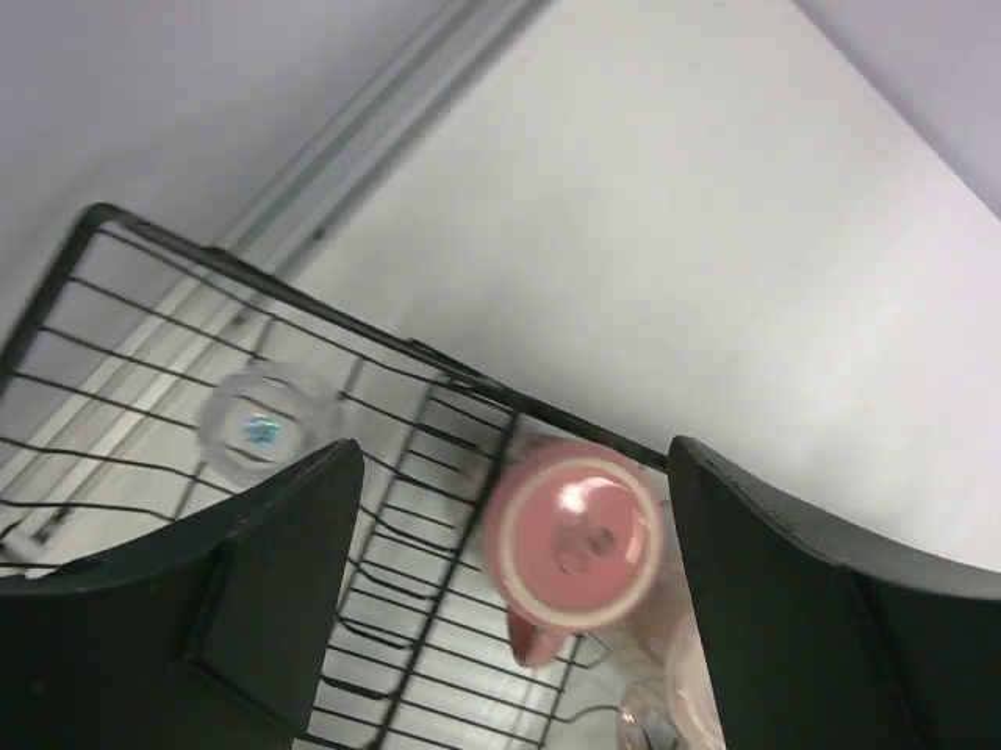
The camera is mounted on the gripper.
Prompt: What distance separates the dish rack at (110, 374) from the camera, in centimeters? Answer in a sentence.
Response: From the viewpoint of this photo, the dish rack at (110, 374) is 37.3 cm away.

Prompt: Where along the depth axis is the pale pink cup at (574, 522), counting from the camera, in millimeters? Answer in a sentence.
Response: Looking through the camera, the pale pink cup at (574, 522) is about 274 mm away.

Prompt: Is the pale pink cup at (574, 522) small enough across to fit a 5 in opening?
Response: Yep

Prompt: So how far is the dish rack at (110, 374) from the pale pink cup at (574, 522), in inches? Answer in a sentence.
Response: The distance of the dish rack at (110, 374) from the pale pink cup at (574, 522) is about 11.8 in.

